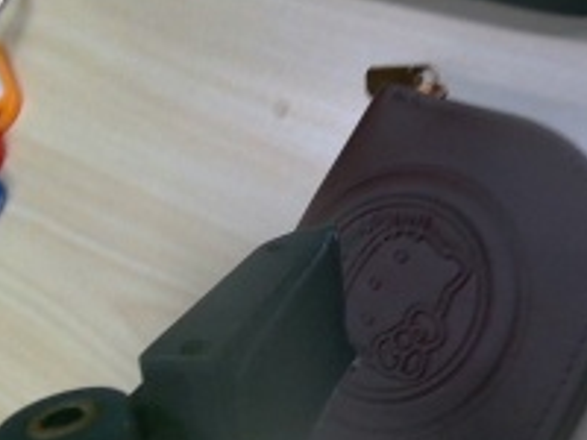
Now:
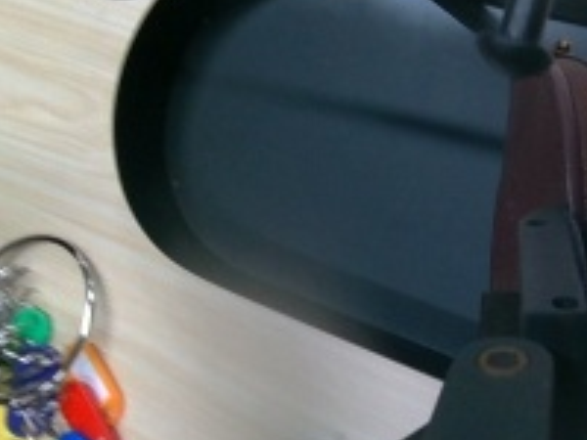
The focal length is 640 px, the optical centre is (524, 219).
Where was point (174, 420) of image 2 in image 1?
[77, 118]
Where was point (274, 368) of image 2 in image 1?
[214, 38]
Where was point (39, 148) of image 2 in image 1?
out of view
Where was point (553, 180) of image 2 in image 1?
out of view
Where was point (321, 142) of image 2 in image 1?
out of view
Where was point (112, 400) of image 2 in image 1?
[7, 104]
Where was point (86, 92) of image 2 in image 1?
out of view
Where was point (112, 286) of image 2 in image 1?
out of view
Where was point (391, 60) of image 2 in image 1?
out of view
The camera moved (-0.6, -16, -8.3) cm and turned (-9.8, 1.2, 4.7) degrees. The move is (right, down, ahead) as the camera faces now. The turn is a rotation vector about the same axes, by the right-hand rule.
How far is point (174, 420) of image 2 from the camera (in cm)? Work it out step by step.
Same point in image 1: (77, 118)
Lens distortion: small
Corrected for the turn = (77, 118) rotated by (9.8, -1.2, -4.7) degrees = (27, 40)
Parallax in y = 40 - 420 = -380 px
Pixels from centre = 40 - 219 = -179 px
Depth = (focal length * move down - pixels from centre * move ahead) / parallax = (640 * (-16) - (-179) * (-8.3)) / (-380) = (-10240 - 1485.7) / (-380) = -11725.7 / (-380) = 30.9 cm
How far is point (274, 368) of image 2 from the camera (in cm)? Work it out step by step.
Same point in image 1: (214, 38)
Lens distortion: small
Corrected for the turn = (214, 38) rotated by (9.8, -1.2, -4.7) degrees = (157, -61)
Parallax in y = -61 - 368 = -429 px
Pixels from centre = -61 - 219 = -280 px
Depth = (focal length * move down - pixels from centre * move ahead) / parallax = (640 * (-16) - (-280) * (-8.3)) / (-429) = (-10240 - 2324) / (-429) = -12564 / (-429) = 29.3 cm
